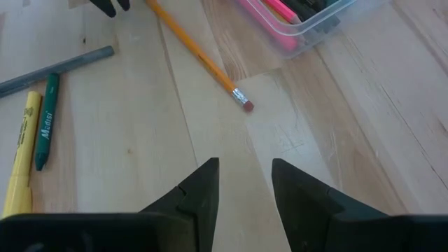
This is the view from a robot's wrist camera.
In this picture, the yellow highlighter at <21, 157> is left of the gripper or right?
left

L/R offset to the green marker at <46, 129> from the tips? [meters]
left 0.160

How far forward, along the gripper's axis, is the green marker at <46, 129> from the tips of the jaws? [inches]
3.2

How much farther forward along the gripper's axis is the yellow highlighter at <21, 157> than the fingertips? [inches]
2.5

